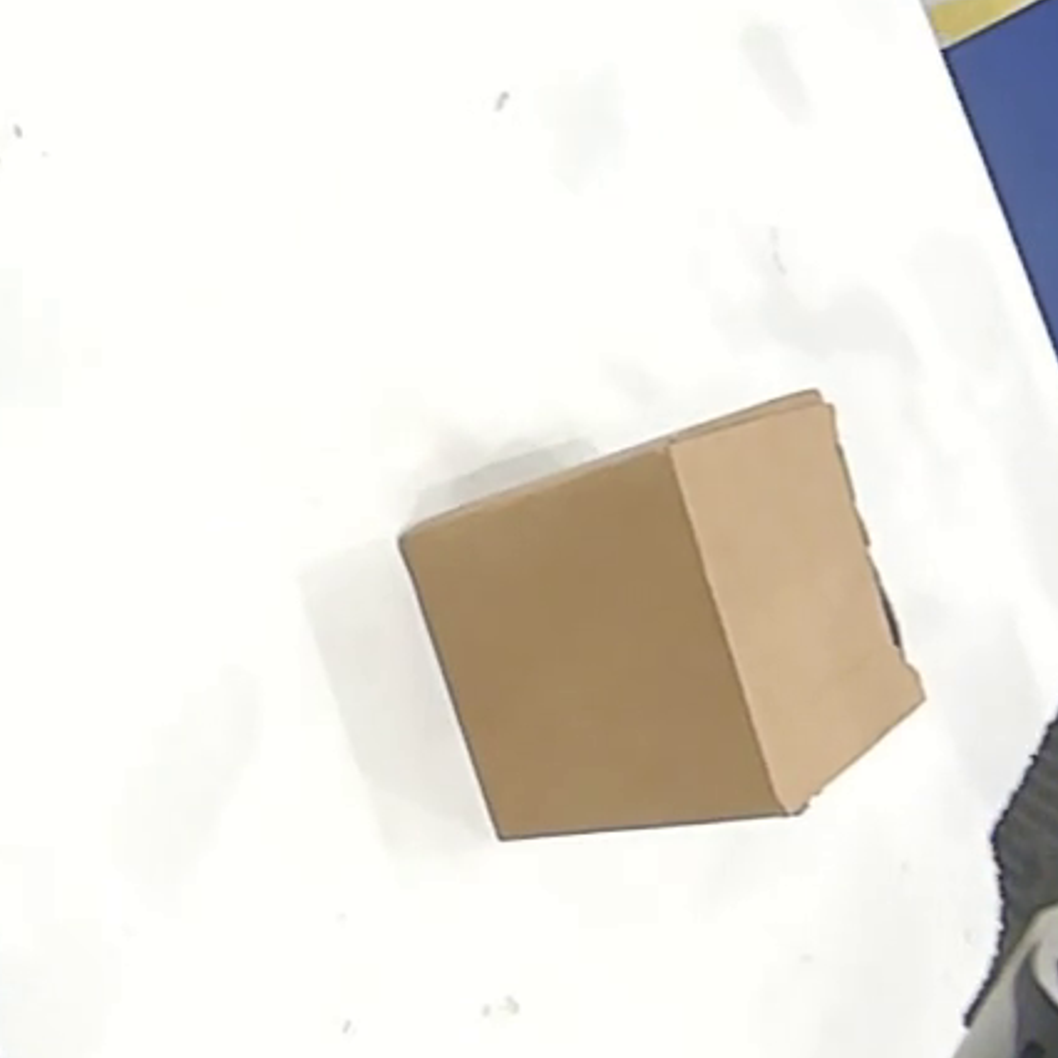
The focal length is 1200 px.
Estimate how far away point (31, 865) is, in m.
0.212
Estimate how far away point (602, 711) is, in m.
0.275
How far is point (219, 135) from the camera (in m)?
0.279
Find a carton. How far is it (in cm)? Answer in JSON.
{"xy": [649, 651], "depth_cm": 26.5}
